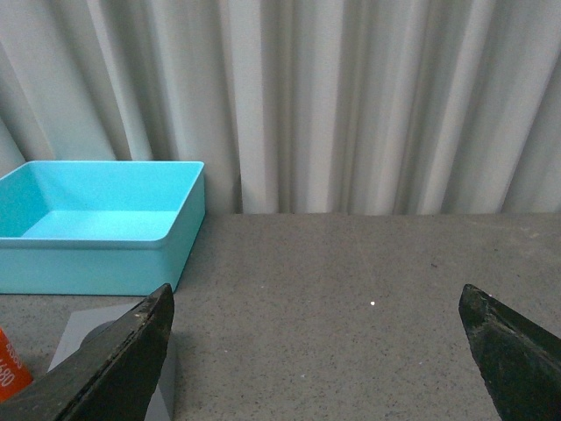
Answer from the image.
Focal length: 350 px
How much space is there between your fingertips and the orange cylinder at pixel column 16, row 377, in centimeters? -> 37.5
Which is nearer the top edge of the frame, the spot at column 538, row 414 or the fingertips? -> the fingertips
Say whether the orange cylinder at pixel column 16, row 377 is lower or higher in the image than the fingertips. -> lower
